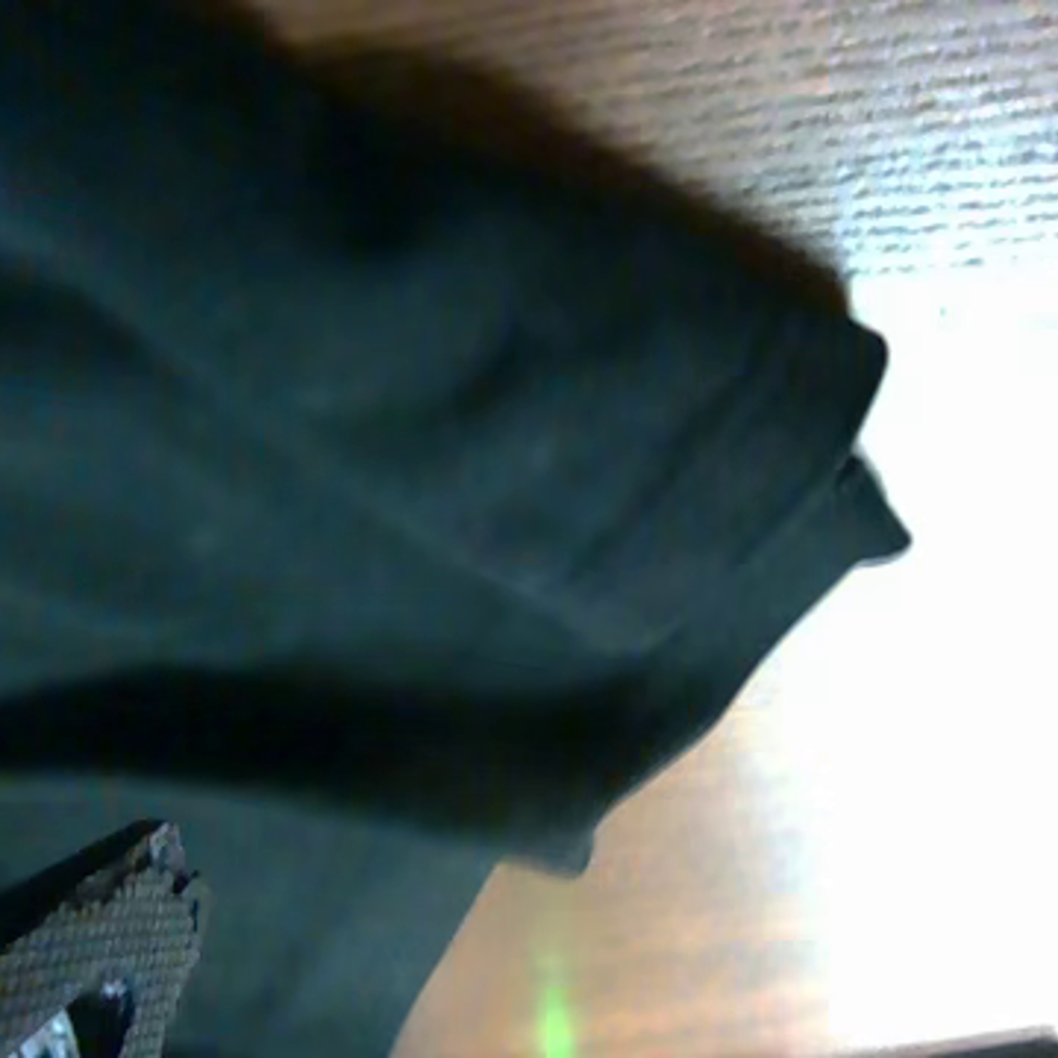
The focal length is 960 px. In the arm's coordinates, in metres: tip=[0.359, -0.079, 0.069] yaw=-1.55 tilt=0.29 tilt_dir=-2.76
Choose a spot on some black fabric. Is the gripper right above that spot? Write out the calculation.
Black fabric: at (292, 498)
Going straight down, the gripper lands at: (586, 469)
Offset right in the picture: about -0.048 m
Offset up in the picture: about -0.010 m
Picture right, in the arm's axes = (cos(yaw), sin(yaw)) = (cos(-1.55), sin(-1.55)) = (0.021, -1.000)
Picture up, in the arm's axes = (-sin(yaw), cos(yaw)) = (1.000, 0.021)
Move = offset right * picture right + offset up * picture up = -0.048 * (0.021, -1.000) + (-0.010) * (1.000, 0.021) = (-0.011, 0.048) m
Goal = tip + move = (0.359, -0.079) + (-0.011, 0.048) = (0.348, -0.031) m
Length of the move = sqrt((-0.011)^2 + 0.048^2) = 0.049 m
Lined up (within 0.02 m)? 0.049 >= 0.02, so no
